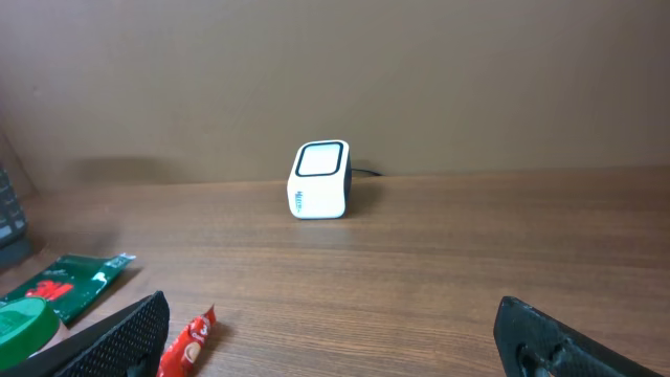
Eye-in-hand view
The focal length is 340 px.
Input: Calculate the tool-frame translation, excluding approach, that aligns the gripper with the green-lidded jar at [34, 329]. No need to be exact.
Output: left 10 inches, then down 6 inches
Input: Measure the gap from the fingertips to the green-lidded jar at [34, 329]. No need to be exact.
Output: 12 inches
